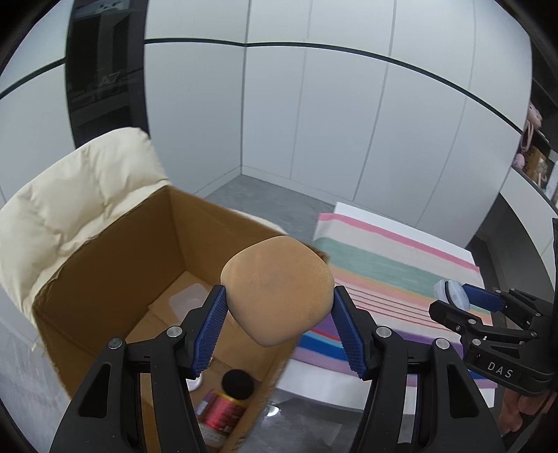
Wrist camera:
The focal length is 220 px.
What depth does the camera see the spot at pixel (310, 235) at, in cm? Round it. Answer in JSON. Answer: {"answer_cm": 118}
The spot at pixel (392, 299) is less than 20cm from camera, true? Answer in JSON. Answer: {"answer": false}
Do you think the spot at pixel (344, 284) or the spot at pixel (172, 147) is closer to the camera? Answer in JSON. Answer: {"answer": "spot at pixel (344, 284)"}
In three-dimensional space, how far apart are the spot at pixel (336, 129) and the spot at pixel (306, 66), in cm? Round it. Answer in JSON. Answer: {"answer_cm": 43}
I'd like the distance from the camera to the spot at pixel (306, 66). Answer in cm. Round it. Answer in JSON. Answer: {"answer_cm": 95}
